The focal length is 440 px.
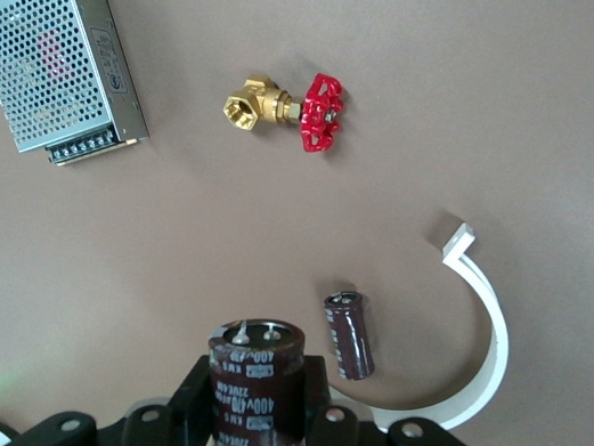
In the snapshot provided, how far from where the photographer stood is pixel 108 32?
335 millimetres

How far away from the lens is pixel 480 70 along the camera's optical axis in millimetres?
286

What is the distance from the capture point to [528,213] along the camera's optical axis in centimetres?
30.0

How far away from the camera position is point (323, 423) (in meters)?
0.113

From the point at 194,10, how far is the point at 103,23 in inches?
2.81

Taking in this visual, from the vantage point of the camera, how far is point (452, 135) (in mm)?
300

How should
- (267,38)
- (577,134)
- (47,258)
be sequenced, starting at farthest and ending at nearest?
(47,258) > (267,38) > (577,134)

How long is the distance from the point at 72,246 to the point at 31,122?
0.121 metres

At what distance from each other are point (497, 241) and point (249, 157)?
0.190 metres

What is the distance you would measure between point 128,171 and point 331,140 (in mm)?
182

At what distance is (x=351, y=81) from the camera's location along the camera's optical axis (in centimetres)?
30.8

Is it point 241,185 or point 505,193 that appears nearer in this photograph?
point 505,193

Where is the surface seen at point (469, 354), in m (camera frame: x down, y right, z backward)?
(0.099, 0.130, -0.335)

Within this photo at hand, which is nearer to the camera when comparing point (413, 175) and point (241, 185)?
point (413, 175)

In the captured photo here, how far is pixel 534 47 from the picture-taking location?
27.5 cm

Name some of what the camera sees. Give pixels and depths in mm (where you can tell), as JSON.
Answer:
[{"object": "dark brown cylindrical capacitor", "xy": [255, 400], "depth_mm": 124}, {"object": "red wheel", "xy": [314, 116], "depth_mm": 276}, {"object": "white half-ring", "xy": [501, 346]}, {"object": "perforated metal box", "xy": [58, 61], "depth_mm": 321}]

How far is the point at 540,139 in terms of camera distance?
0.287 m

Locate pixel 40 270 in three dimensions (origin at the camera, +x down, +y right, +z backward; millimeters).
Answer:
(47, -253, -426)
